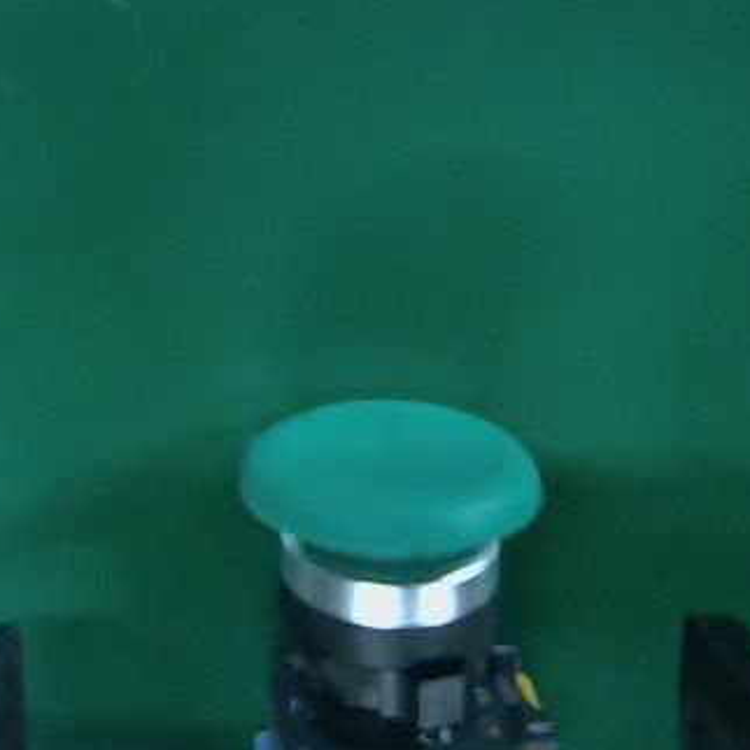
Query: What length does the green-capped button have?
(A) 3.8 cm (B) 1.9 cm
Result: A
